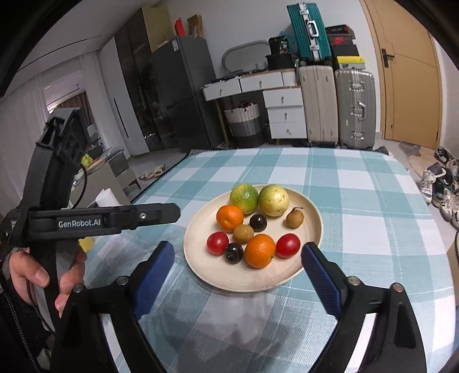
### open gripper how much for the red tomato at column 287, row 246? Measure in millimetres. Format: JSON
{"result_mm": 30}

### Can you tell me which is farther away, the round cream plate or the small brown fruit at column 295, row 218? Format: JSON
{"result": "small brown fruit"}

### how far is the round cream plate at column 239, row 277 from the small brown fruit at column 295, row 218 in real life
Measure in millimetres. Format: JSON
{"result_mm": 102}

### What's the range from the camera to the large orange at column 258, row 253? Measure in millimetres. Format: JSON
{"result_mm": 181}

